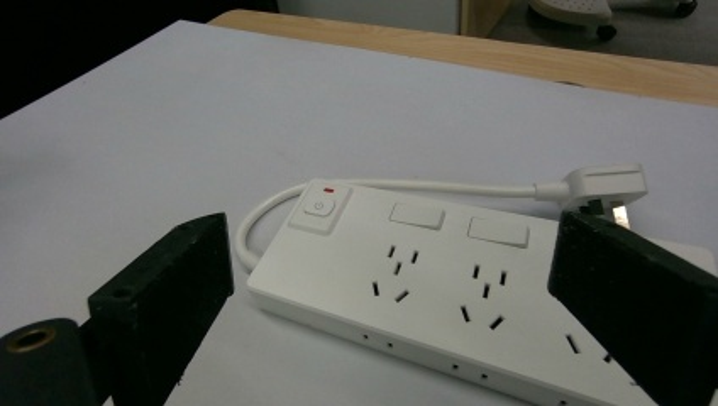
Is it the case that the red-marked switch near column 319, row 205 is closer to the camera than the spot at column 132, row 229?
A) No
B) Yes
B)
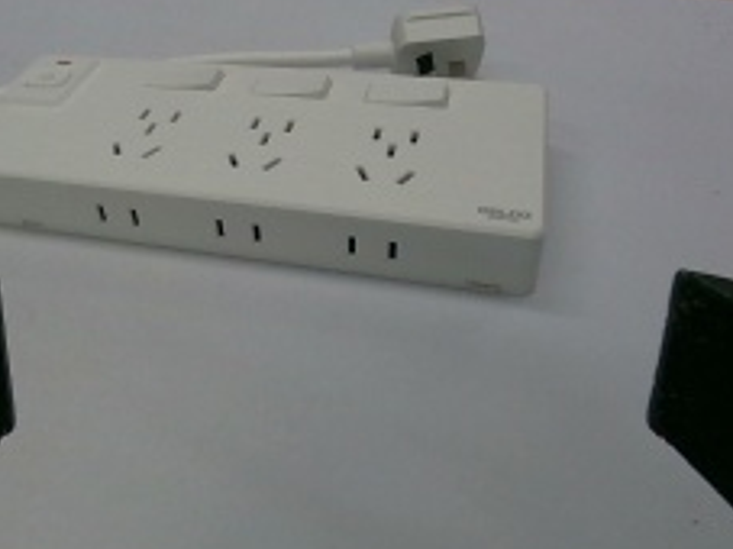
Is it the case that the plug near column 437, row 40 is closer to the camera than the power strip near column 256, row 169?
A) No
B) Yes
A)
